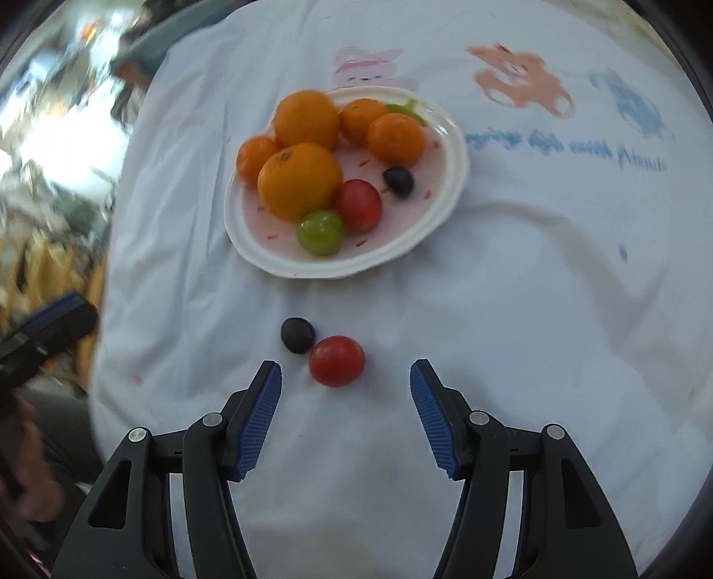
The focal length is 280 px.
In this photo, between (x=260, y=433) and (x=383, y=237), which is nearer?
(x=260, y=433)

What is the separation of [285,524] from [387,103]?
1.119 ft

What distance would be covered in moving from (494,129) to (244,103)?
0.955 ft

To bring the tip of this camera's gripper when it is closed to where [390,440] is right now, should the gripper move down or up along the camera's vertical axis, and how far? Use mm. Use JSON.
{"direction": "down", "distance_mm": 46}

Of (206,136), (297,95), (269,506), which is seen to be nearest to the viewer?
(269,506)

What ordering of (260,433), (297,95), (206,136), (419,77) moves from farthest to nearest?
(206,136), (419,77), (297,95), (260,433)

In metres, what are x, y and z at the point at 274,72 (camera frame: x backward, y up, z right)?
(-0.270, 0.302, -0.097)

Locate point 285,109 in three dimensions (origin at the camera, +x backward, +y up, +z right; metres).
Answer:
(-0.177, 0.148, -0.047)

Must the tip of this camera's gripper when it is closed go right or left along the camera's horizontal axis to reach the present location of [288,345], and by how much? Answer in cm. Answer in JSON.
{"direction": "left", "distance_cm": 3.8}

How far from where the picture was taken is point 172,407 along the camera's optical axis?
18.4 centimetres

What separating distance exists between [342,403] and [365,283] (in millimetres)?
77

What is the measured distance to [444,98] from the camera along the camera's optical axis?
18.8cm

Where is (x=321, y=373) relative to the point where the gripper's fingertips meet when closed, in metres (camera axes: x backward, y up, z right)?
(-0.024, -0.007, -0.015)

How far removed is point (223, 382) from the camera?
0.599ft

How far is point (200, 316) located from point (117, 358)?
0.14 metres

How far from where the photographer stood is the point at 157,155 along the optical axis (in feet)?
0.97

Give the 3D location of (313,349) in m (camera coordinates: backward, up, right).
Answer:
(-0.160, -0.031, -0.019)

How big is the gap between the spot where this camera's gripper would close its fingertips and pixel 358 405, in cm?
3.8

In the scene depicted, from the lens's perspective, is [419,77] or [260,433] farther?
[419,77]

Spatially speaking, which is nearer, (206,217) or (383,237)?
(383,237)

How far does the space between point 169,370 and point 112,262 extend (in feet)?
0.67

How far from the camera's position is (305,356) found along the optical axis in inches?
6.85

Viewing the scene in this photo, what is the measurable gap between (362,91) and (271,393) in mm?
256

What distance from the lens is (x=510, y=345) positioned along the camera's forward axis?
13.1 centimetres

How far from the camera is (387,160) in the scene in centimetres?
18.1

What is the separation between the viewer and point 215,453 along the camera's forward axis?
0.211ft

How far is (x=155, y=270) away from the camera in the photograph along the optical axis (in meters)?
0.23
